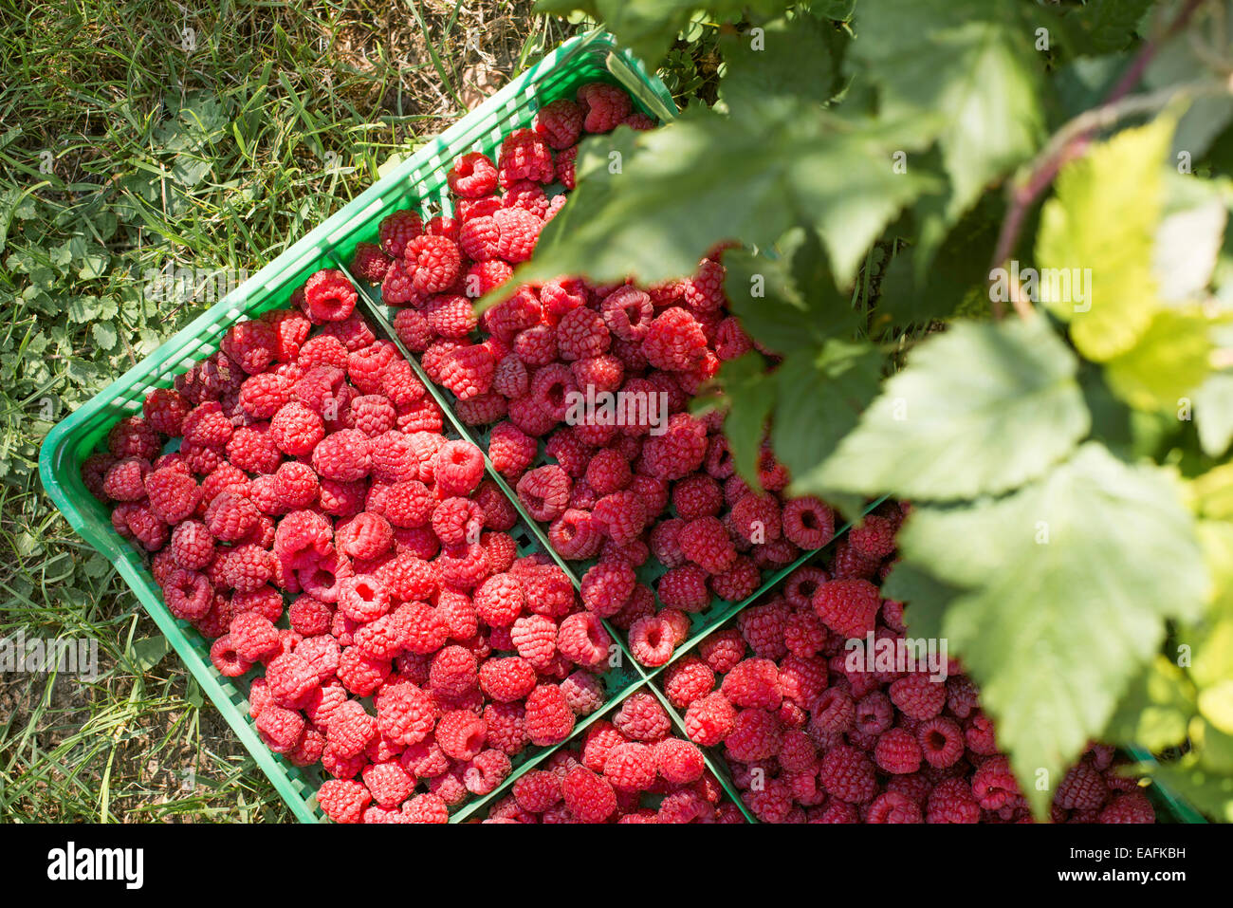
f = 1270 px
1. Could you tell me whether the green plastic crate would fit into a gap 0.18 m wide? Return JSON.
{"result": false}
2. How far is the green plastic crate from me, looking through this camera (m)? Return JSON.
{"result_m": 0.578}
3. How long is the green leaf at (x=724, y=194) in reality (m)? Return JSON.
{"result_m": 0.118}
